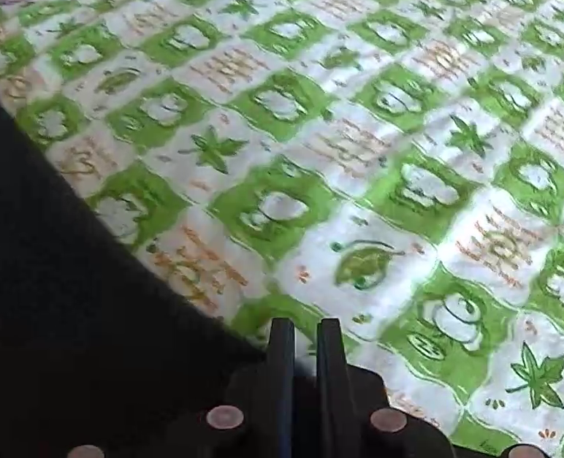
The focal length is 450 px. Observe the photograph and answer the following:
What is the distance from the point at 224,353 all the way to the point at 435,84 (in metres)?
0.187

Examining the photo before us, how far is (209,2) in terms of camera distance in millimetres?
272

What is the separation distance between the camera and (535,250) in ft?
0.562

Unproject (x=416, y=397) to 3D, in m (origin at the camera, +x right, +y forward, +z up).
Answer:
(0.043, 0.133, -0.054)

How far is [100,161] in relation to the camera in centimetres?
18.7

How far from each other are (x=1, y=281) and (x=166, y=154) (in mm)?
92

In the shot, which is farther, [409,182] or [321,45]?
[321,45]

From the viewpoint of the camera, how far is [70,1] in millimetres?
276

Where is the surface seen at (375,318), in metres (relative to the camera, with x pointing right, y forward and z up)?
(0.032, 0.150, -0.031)

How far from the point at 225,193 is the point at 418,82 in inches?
5.11

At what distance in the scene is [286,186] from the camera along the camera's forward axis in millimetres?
183

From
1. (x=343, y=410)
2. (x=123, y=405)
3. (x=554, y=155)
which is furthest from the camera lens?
(x=554, y=155)

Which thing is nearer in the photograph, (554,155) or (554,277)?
(554,277)

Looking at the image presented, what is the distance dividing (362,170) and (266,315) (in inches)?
3.15

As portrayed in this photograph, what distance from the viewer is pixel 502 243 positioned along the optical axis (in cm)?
17.3

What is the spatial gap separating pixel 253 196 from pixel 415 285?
0.235 ft

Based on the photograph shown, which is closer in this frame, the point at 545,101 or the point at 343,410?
the point at 343,410

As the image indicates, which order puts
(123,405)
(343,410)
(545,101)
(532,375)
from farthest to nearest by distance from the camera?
(545,101), (532,375), (123,405), (343,410)

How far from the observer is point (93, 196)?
0.573ft

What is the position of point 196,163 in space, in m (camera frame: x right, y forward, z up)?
(-0.037, 0.188, 0.027)

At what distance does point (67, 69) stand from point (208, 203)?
0.136m

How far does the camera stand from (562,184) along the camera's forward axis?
19.5 cm

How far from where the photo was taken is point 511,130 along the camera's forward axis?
21.4 cm
